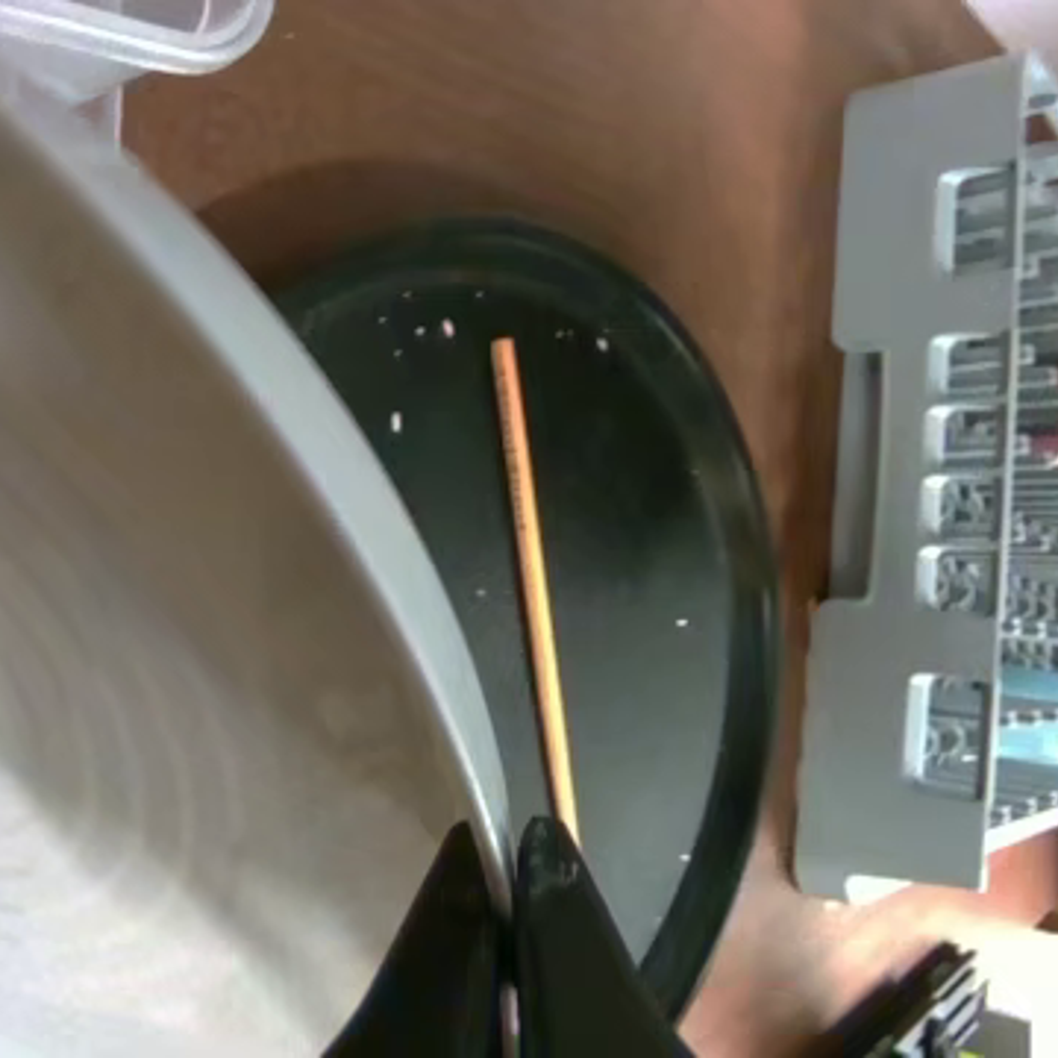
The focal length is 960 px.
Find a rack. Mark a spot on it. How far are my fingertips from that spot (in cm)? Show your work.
Where the fingertips would meet: pixel (506, 869), depth: about 9.5 cm
Rack: pixel (1000, 568), depth: about 50.3 cm
Ahead = object depth - fingertip depth = 50.3 - 9.5 = 40.8 cm
Right of the fingertips: about 25.7 cm
Down from the fingertips: about -1.4 cm
Straight-line distance = sqrt(ahead^2 + right^2 + down^2) = sqrt(40.8^2 + 25.7^2 + (-1.4)^2) = 48.2 cm
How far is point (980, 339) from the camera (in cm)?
53.5
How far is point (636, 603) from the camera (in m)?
0.433
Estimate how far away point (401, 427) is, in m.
0.330
